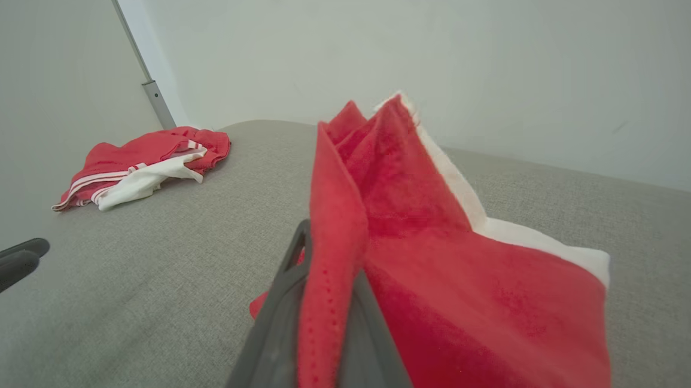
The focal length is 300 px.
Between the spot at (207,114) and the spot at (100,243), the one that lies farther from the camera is the spot at (207,114).
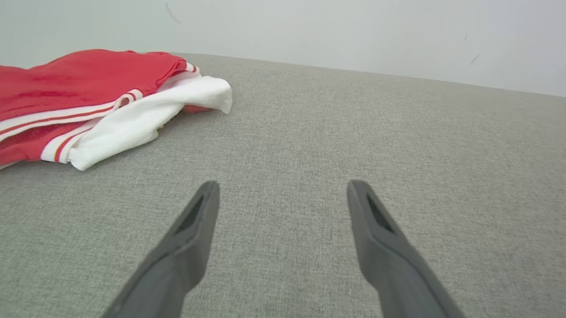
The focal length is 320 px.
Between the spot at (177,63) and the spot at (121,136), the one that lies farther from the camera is the spot at (177,63).
